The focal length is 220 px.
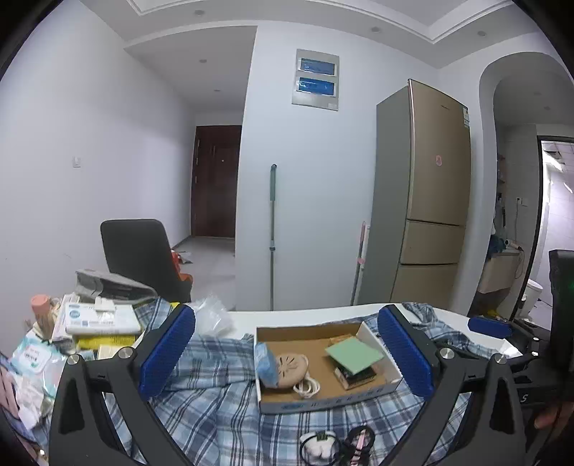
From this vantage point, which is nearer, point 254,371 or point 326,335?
point 254,371

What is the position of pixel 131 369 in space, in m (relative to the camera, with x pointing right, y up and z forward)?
(-0.056, -0.046, 0.055)

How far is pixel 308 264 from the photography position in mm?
1560

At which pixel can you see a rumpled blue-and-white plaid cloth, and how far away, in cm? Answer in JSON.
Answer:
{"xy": [212, 373], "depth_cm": 29.8}

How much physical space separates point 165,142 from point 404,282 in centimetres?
318.2

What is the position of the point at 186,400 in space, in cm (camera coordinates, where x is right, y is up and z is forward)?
(-14.8, -23.4, 23.8)

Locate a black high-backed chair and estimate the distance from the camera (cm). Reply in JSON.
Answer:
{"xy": [143, 254], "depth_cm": 81.8}

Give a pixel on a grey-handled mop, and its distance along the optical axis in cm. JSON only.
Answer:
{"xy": [272, 233], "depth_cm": 146.4}

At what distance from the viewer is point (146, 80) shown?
1569 millimetres

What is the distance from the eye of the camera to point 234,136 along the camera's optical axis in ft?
11.993

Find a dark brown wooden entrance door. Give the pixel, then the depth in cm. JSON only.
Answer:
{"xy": [215, 181], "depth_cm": 383.5}

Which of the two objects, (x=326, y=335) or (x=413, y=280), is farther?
(x=413, y=280)

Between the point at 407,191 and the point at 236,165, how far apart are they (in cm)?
336.1

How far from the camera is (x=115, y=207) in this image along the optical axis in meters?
1.621

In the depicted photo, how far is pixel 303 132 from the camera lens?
4.430 ft

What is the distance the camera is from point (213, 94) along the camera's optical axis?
265.6cm

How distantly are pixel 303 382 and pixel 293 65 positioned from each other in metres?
1.744

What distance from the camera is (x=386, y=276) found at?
125.5cm

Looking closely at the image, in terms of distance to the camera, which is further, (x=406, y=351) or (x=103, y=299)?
(x=103, y=299)

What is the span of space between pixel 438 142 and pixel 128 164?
2.632 m

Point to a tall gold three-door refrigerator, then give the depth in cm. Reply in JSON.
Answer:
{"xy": [426, 200], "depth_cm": 101.3}

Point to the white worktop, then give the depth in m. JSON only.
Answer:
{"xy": [305, 317], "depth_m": 0.555}

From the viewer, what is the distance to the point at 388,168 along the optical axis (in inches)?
48.77
